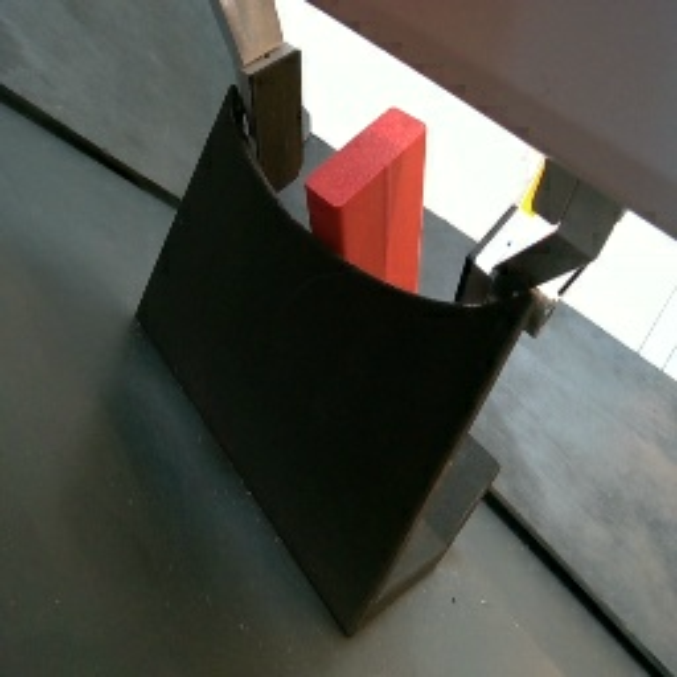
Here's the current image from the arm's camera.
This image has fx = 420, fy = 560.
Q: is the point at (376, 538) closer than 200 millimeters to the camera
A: Yep.
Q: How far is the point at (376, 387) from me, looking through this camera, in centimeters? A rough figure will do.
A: 11
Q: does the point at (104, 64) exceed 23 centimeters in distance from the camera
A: Yep.
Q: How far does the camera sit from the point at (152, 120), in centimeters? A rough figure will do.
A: 36
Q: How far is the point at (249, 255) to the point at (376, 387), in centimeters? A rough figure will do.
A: 6
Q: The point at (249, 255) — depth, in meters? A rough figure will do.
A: 0.13
